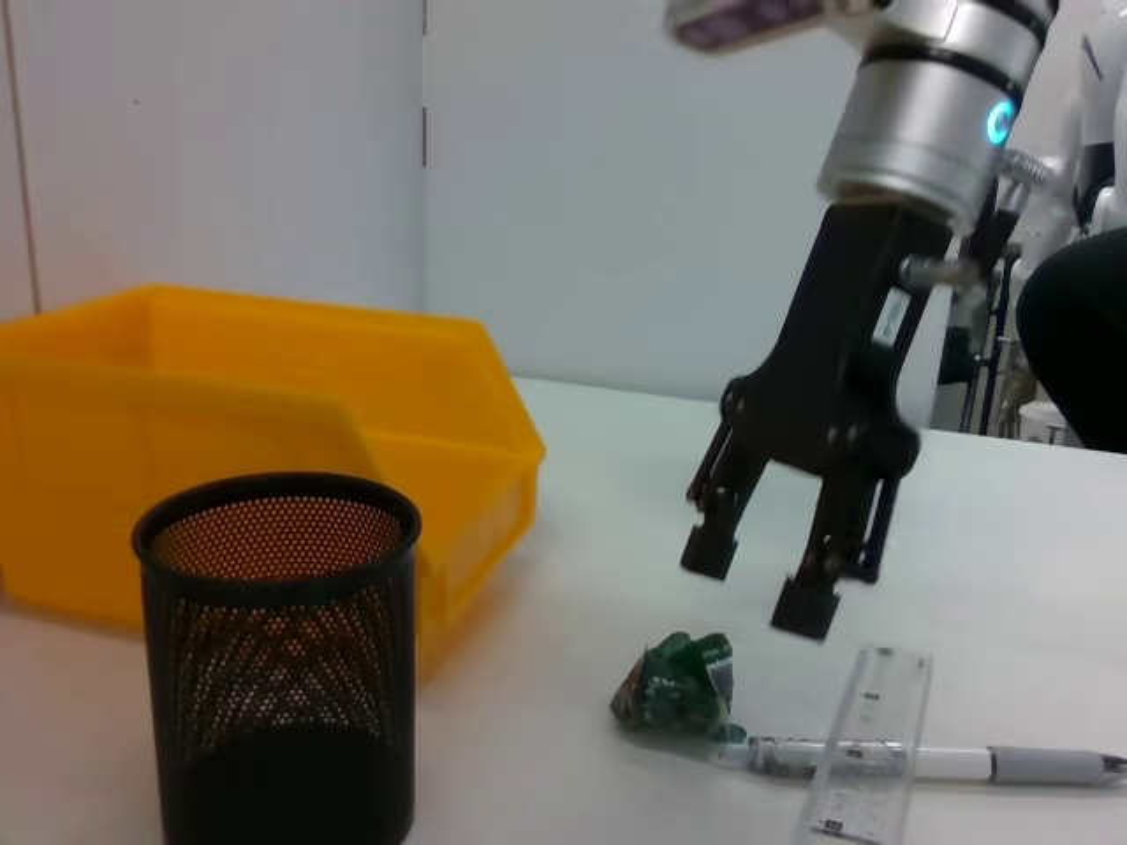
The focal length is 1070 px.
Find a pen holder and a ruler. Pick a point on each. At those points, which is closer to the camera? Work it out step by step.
Pen holder: at (294, 685), depth ≈ 29.8 cm
Ruler: at (858, 796), depth ≈ 35.7 cm
Depths: 29.8 < 35.7
Closer: pen holder
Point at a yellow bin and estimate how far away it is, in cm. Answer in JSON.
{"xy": [143, 395], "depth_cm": 40.8}
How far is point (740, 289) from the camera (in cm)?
79.9
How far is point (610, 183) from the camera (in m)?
0.808
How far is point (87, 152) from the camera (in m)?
0.506
